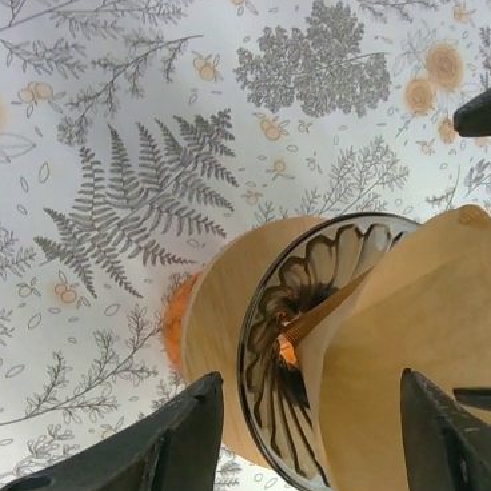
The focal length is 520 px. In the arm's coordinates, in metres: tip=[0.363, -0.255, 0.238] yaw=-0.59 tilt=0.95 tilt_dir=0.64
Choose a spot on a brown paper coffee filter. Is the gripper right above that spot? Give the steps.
Brown paper coffee filter: at (438, 310)
Spot straight below the gripper: (265, 375)
Offset right in the image ≈ 0.072 m
Offset up in the image ≈ 0.023 m
Image right, in the arm's axes = (cos(yaw), sin(yaw)) = (cos(-0.59), sin(-0.59)) = (0.831, -0.556)
Image up, in the arm's axes = (-sin(yaw), cos(yaw)) = (0.556, 0.831)
Move = offset right × image right + offset up × image up = 0.072 × (0.831, -0.556) + 0.023 × (0.556, 0.831) = (0.073, -0.021) m
New position = tip + move = (0.363, -0.255) + (0.073, -0.021) = (0.436, -0.276) m
Length of the move = √(0.073² + (-0.021)²) = 0.076 m
Lined up (within 0.02 m)? 0.076 ≥ 0.02, so no
